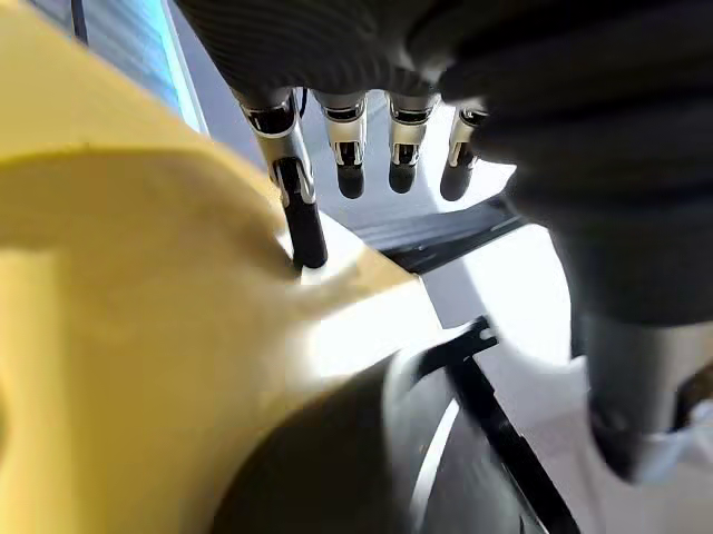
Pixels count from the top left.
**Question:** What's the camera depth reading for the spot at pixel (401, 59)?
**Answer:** ~6.2 cm.

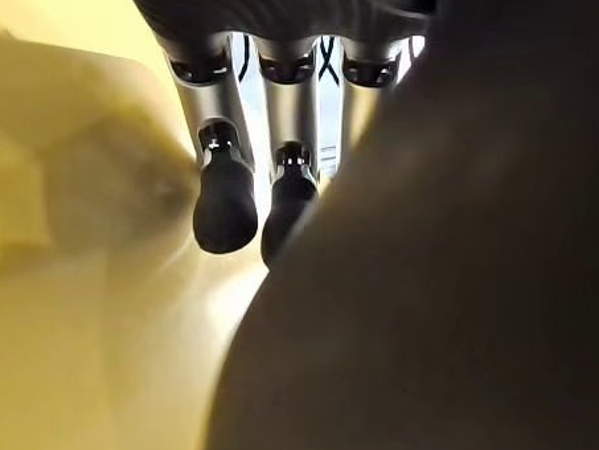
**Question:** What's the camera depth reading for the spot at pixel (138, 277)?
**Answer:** ~12.2 cm.

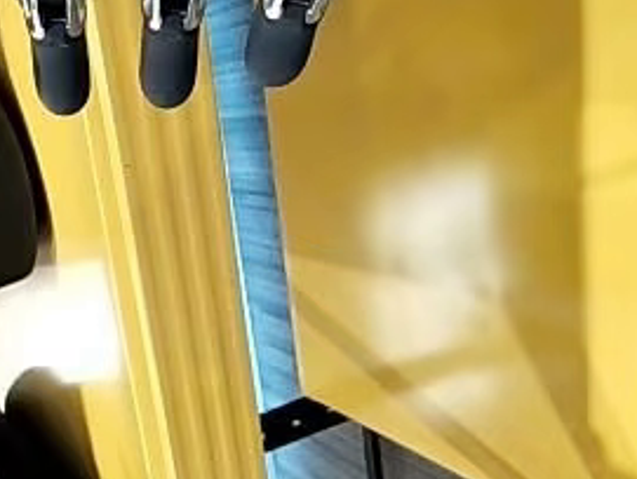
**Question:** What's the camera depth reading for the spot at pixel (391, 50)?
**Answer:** ~64.9 cm.

